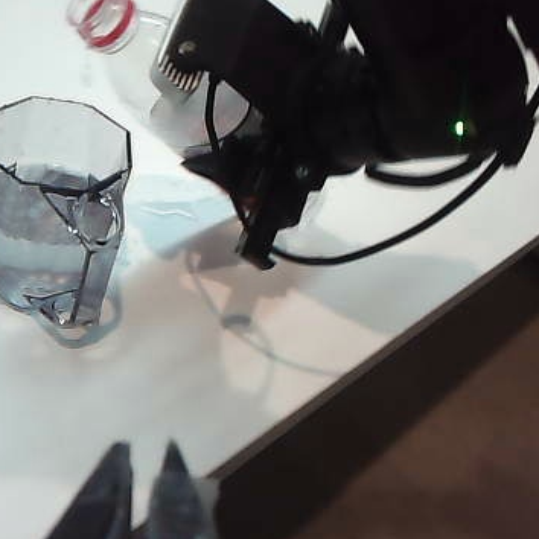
required lateral move for the bottle at pixel (125, 32) ... Left.
the bottle at pixel (125, 32) observed depth ... 350 millimeters.
